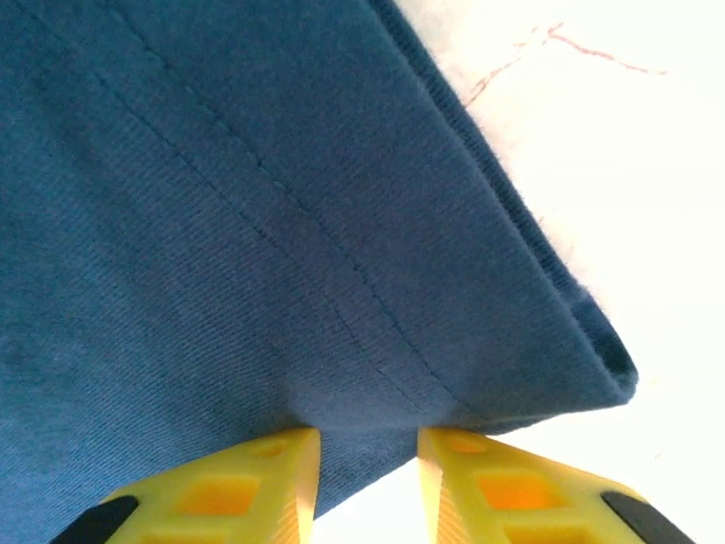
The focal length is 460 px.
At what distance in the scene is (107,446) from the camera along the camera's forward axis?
8.5 cm

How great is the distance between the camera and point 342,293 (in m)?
0.069

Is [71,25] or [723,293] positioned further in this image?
[723,293]

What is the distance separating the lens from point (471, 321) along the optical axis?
0.234 ft

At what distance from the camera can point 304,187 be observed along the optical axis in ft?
0.202

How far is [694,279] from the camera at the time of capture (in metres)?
0.074

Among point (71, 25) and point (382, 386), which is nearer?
point (71, 25)

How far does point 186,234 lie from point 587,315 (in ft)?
0.207

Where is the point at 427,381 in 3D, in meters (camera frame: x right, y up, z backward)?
(0.011, -0.018, -0.076)

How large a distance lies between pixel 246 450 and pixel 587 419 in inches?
2.65

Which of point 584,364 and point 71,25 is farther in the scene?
point 584,364

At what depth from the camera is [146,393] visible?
7.9 centimetres

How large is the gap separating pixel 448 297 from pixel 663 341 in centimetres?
4.4

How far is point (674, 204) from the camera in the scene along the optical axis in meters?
0.067

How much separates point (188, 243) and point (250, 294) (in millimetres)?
12

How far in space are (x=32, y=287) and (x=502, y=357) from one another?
0.074m

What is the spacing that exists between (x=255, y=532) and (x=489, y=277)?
46mm

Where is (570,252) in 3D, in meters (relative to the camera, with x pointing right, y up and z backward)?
(0.032, 0.003, -0.070)

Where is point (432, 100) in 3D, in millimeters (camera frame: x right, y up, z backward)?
(9, 21, -56)

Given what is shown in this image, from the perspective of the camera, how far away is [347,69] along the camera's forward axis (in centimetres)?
5.4

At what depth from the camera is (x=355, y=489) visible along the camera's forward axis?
0.097m
